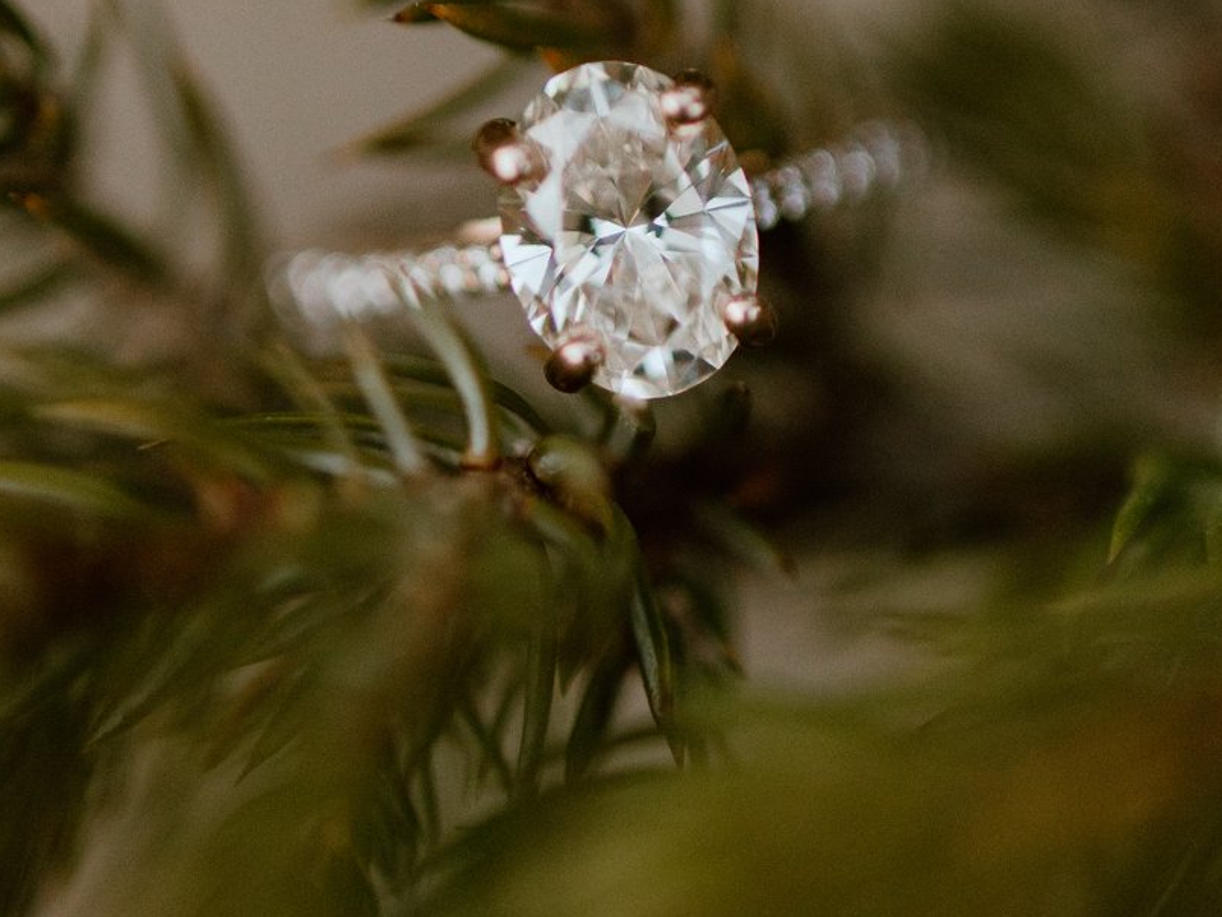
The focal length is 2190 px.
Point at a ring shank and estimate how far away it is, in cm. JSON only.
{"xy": [488, 275], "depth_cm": 5.5}
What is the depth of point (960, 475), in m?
0.06
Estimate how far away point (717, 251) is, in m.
0.05
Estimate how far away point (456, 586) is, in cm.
3.9
